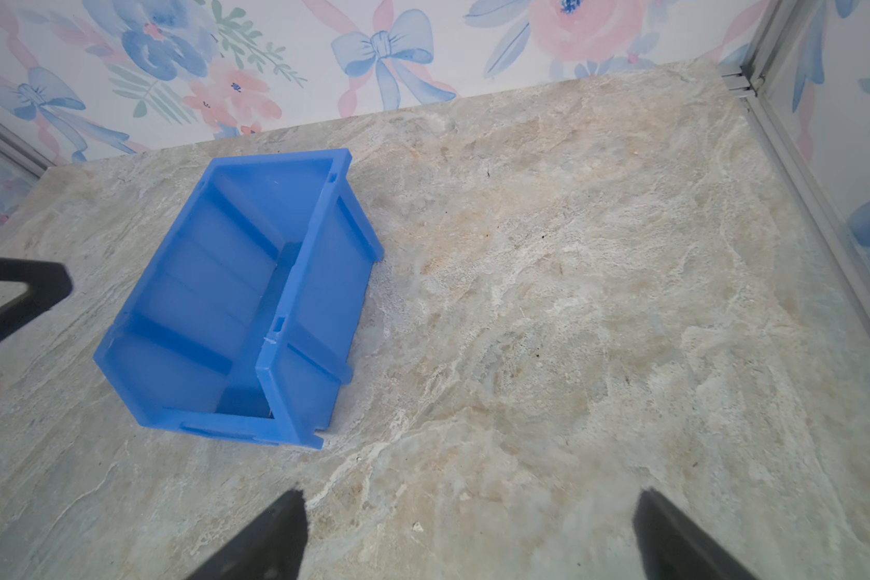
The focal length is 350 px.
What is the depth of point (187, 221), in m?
0.32
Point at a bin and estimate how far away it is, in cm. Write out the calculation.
Position in the image: (322, 281)
Endpoints: (204, 436), (278, 154)
Size in pixels = √((278 - 204)² + (436 - 154)²) = 292 px
Physical size ≈ 24.6 cm
Distance from the camera = focal length × physical size / size in pixels = 350 × 24.6 / 292 = 29.5 cm
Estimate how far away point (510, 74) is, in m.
0.51
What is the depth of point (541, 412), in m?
0.30
